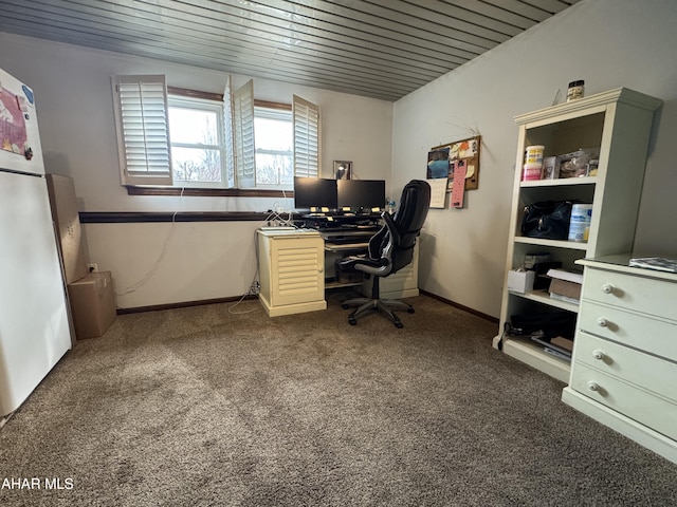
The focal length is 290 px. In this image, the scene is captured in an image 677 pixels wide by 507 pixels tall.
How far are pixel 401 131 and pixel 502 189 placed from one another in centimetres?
159

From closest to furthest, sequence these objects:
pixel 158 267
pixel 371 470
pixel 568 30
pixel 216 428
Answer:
pixel 371 470
pixel 216 428
pixel 568 30
pixel 158 267

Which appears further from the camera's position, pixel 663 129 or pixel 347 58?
pixel 347 58

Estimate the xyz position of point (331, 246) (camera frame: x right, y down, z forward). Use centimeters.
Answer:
(-7, -7, 282)

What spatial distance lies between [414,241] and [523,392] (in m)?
1.30

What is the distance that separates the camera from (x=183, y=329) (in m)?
2.43

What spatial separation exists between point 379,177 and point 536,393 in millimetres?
2796

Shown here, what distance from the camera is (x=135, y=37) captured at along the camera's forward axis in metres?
2.23

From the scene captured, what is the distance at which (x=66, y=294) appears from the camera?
2.10 meters

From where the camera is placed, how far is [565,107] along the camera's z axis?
162 cm

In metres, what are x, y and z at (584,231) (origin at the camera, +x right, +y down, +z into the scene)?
(1.37, -0.12, 1.63)

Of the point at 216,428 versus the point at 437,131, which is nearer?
the point at 216,428

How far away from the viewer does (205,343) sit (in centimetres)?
217

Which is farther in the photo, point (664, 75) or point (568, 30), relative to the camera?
point (568, 30)

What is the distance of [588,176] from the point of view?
1585mm

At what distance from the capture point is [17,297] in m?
1.50

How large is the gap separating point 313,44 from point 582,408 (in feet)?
9.76

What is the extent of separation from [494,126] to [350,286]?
6.99 feet

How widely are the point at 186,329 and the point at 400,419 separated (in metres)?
1.87

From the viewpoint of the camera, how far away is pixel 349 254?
11.0ft

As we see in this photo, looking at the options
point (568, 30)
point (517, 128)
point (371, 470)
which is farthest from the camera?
point (517, 128)

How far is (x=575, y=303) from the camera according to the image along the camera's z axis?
1.70m

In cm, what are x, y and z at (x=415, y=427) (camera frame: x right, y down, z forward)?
(36, 81, 136)
